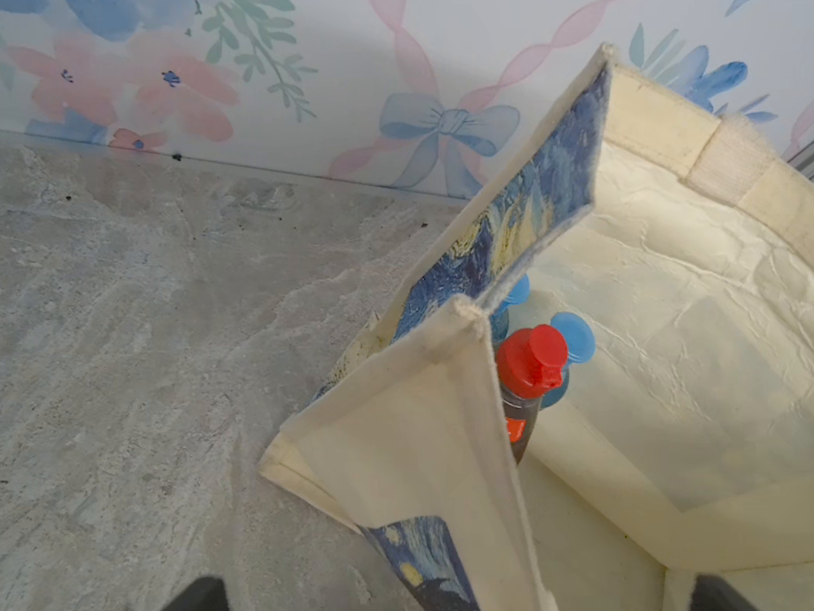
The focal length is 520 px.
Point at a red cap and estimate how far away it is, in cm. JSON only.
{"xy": [530, 353], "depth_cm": 23.6}
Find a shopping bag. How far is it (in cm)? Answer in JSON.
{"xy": [788, 437], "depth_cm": 34.6}
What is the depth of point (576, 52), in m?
0.479
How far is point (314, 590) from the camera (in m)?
0.329
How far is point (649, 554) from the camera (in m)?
0.457
